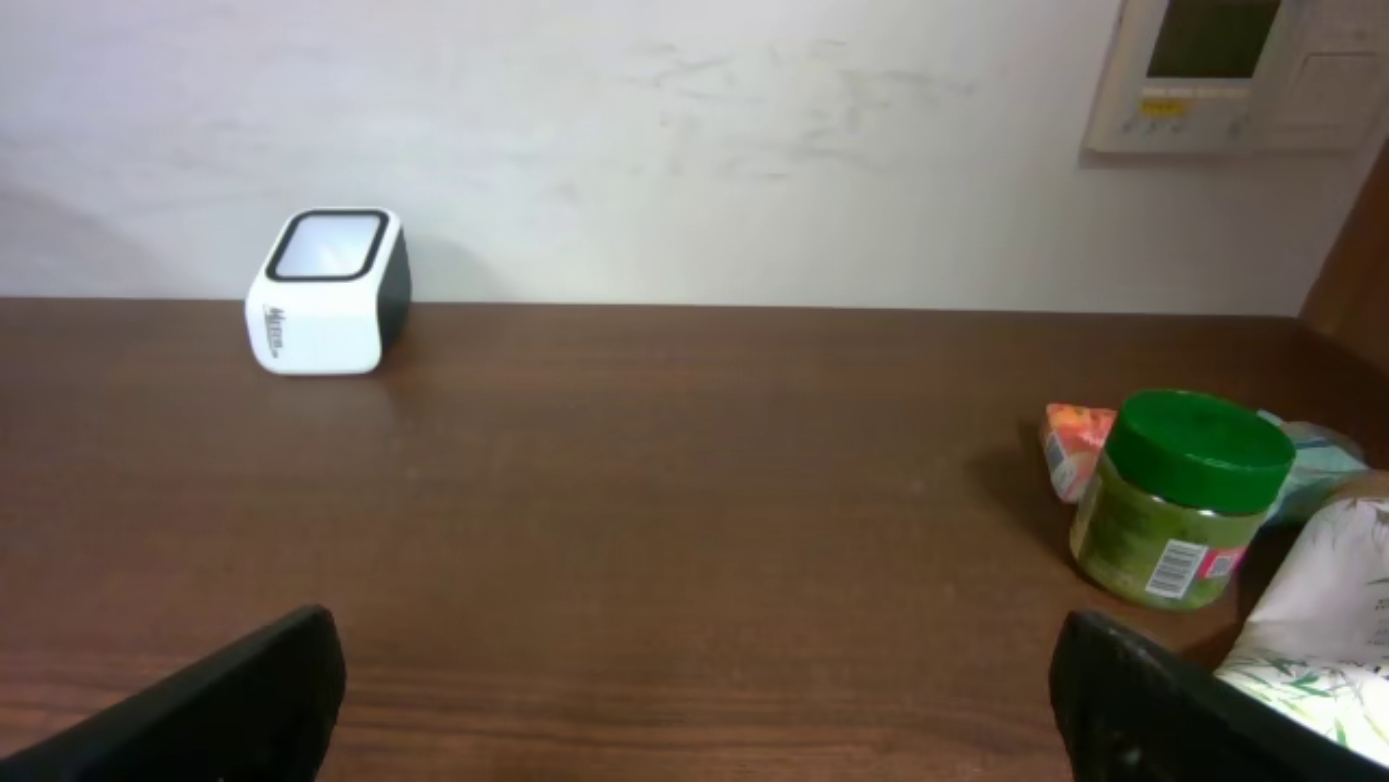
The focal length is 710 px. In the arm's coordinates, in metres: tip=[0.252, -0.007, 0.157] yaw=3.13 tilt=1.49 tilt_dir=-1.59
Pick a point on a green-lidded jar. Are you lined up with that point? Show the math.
Green-lidded jar: at (1175, 500)
Going straight down, the gripper lands: below the picture
Gap right in the picture ≈ 0.206 m
Gap up in the picture ≈ 0.169 m
Picture right, in the arm's axes = (cos(yaw), sin(yaw)) = (cos(3.13), sin(3.13)) = (-1.000, 0.012)
Picture up, in the arm's axes = (-sin(yaw), cos(yaw)) = (-0.012, -1.000)
Move = gap right × picture right + gap up × picture up = 0.206 × (-1.000, 0.012) + 0.169 × (-0.012, -1.000) = (-0.208, -0.167) m
Goal = tip + move = (0.252, -0.007) + (-0.208, -0.167) = (0.044, -0.174) m
Distance to move = √((-0.208)² + (-0.167)²) = 0.267 m
Lined up (within 0.02 m)? 0.267 ≥ 0.02, so no
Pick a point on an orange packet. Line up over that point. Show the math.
Orange packet: at (1079, 444)
Going straight down, the gripper lands: below the picture
Gap right in the picture ≈ 0.226 m
Gap up in the picture ≈ 0.273 m
Picture right, in the arm's axes = (cos(yaw), sin(yaw)) = (cos(3.13), sin(3.13)) = (-1.000, 0.012)
Picture up, in the arm's axes = (-sin(yaw), cos(yaw)) = (-0.012, -1.000)
Move = gap right × picture right + gap up × picture up = 0.226 × (-1.000, 0.012) + 0.273 × (-0.012, -1.000) = (-0.229, -0.270) m
Goal = tip + move = (0.252, -0.007) + (-0.229, -0.270) = (0.023, -0.277) m
Distance to move = √((-0.229)² + (-0.270)²) = 0.354 m
Lined up already (within 0.02 m)? 0.354 ≥ 0.02, so no
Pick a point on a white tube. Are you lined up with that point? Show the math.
White tube: at (1327, 609)
Going straight down, the gripper lands: below the picture
Gap right in the picture ≈ 0.278 m
Gap up in the picture ≈ 0.154 m
Picture right, in the arm's axes = (cos(yaw), sin(yaw)) = (cos(3.13), sin(3.13)) = (-1.000, 0.012)
Picture up, in the arm's axes = (-sin(yaw), cos(yaw)) = (-0.012, -1.000)
Move = gap right × picture right + gap up × picture up = 0.278 × (-1.000, 0.012) + 0.154 × (-0.012, -1.000) = (-0.280, -0.151) m
Goal = tip + move = (0.252, -0.007) + (-0.280, -0.151) = (-0.028, -0.158) m
Distance to move = √((-0.280)² + (-0.151)²) = 0.318 m
Lined up (within 0.02 m)? 0.318 ≥ 0.02, so no
